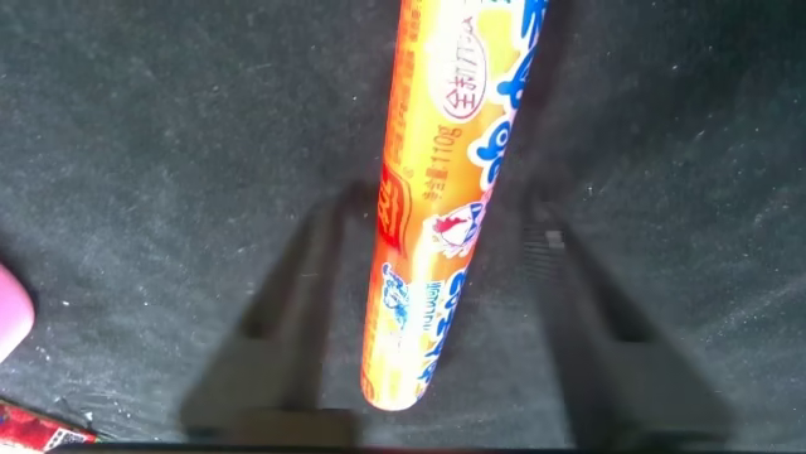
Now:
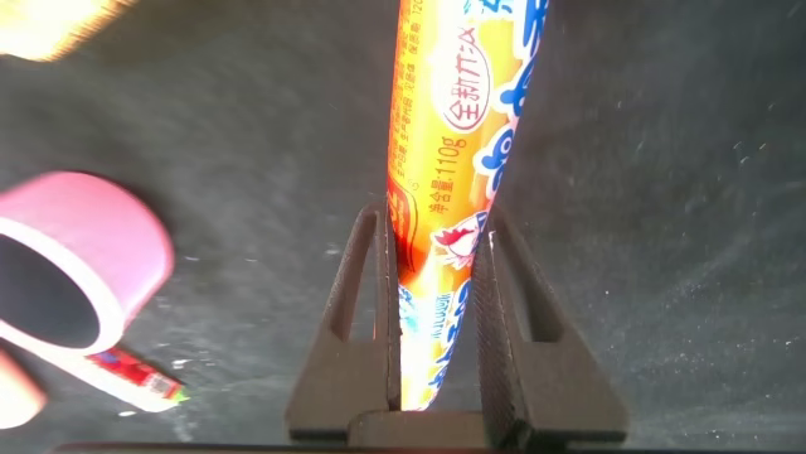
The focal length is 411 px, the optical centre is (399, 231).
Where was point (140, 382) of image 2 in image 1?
[42, 441]
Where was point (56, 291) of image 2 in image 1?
out of view
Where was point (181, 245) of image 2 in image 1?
[41, 287]
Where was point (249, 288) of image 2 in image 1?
[153, 334]
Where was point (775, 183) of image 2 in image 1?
out of view
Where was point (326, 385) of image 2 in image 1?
on the gripper
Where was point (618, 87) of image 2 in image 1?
[674, 36]
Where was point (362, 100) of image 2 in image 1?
[253, 73]
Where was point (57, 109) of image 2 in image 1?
out of view
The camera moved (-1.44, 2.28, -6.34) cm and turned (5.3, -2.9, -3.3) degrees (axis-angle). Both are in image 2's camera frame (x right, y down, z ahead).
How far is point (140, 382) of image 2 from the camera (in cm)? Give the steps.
Match in image 1: (42, 441)
Lens distortion: small
Corrected for the turn = (42, 441) rotated by (-5.3, 2.9, 3.3) degrees = (48, 460)
Disparity in x = 48 - 140 = -92 px
Pixels from centre = 48 - 399 = -351 px
Depth = (focal length × move right - pixels from centre × move ahead) / disparity = (411 × (-1.44) - (-351) × (-6.34)) / (-92) = (-591.84 - 2225.34) / (-92) = -2817.18 / (-92) = 30.6 cm
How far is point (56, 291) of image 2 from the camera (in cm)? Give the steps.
Match in image 1: out of view, so can't triangulate
Estimated depth ≈ 22.9 cm
